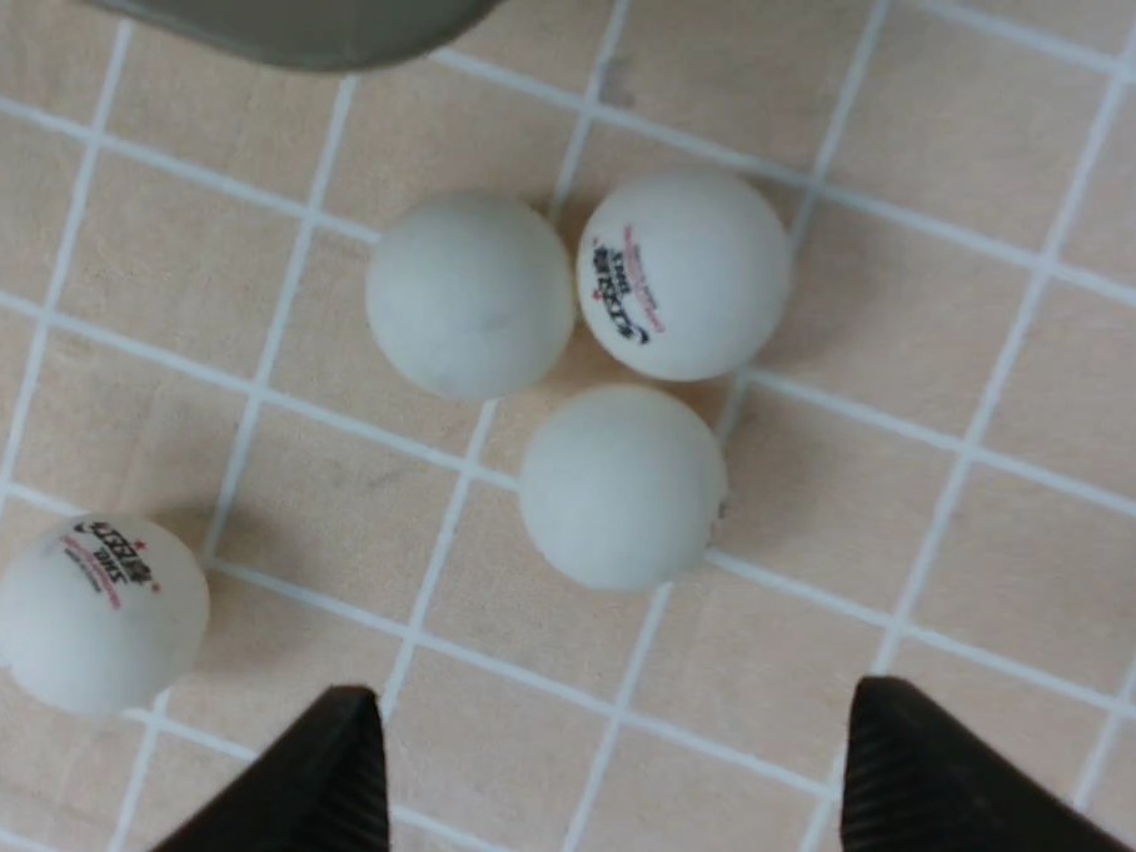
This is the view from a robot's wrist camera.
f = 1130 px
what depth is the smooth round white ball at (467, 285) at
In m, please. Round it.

0.20 m

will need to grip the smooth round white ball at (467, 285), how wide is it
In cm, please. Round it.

4 cm

